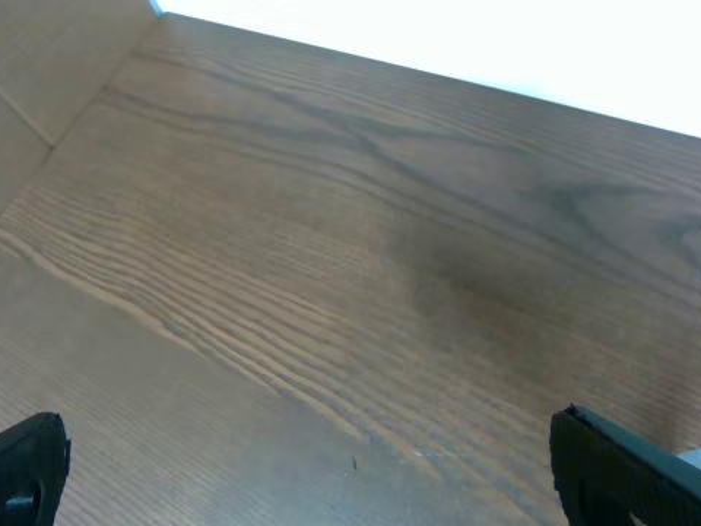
Input: Who is nearer to the camera, pixel x=570, y=360 or pixel x=501, y=208? Answer in a sentence.
Output: Pretty sure it's pixel x=570, y=360.
Input: how far away is pixel x=266, y=161 from the camera in this shot
No need to be exact. Tell me briefly.
Output: 48 cm from the camera.
Input: How far into the scene is pixel x=205, y=294, counting from the camera? No need to be exact. Answer in a sentence.
Output: That's 42 cm.
Input: Say the depth of pixel x=238, y=170. No need to be exact. Tell me briefly.
Output: Depth: 48 cm.
